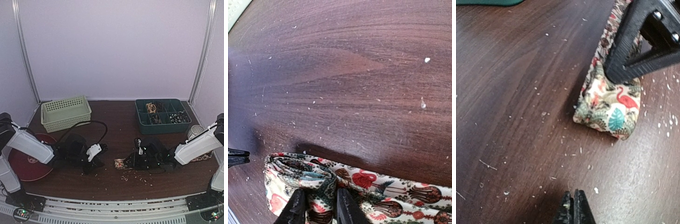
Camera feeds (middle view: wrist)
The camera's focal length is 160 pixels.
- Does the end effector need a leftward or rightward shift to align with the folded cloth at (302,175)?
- From what I can see, left.
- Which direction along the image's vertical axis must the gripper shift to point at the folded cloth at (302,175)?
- Head up to aim at the folded cloth at (302,175).
